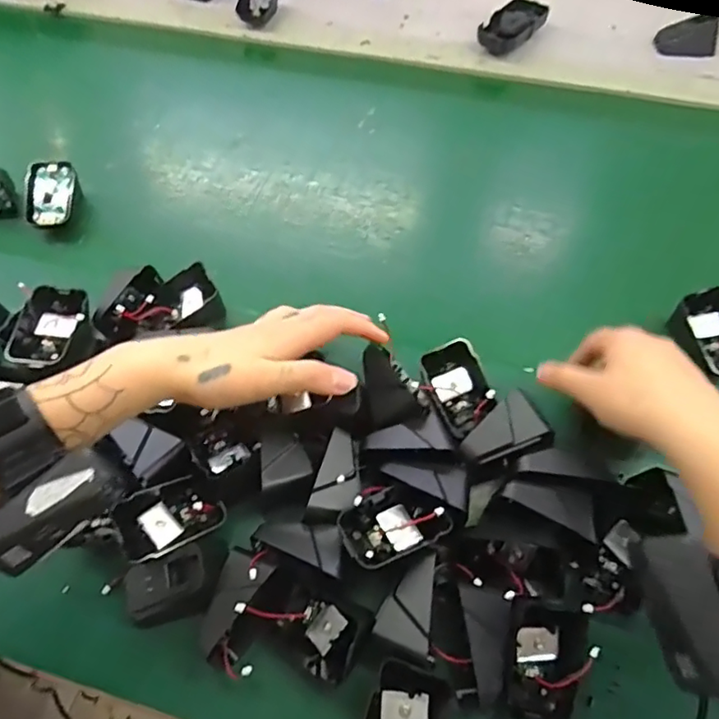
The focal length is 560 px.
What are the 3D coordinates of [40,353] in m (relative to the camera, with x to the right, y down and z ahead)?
(-0.249, -0.005, 0.436)

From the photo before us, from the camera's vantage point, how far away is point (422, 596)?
0.344 m

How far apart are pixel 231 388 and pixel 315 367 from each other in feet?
0.172

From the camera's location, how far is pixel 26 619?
0.404 m

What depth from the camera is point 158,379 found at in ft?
1.070

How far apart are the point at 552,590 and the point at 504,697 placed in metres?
0.071

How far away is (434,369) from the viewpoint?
42.9cm

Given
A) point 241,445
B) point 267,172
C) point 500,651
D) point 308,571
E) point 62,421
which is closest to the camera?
point 62,421

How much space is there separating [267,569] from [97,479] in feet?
0.400

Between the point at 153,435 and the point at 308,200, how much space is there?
29.1 centimetres

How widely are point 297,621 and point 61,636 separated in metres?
0.173

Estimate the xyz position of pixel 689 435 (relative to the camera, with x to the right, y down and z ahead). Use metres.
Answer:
(0.184, 0.042, 0.310)

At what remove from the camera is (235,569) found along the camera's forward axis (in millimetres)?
369

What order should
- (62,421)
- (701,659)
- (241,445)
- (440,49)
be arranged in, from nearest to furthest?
(701,659)
(62,421)
(241,445)
(440,49)

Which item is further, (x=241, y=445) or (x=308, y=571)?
(x=241, y=445)

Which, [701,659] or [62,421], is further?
[62,421]

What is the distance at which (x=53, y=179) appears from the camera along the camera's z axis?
1.821ft

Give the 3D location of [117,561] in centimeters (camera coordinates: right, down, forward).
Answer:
(-16.9, 14.1, 39.3)

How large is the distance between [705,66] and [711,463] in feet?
1.938

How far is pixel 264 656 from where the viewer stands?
0.367 meters

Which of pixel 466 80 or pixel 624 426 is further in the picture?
pixel 466 80

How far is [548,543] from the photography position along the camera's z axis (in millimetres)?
357

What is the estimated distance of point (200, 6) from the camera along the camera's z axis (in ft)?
2.531
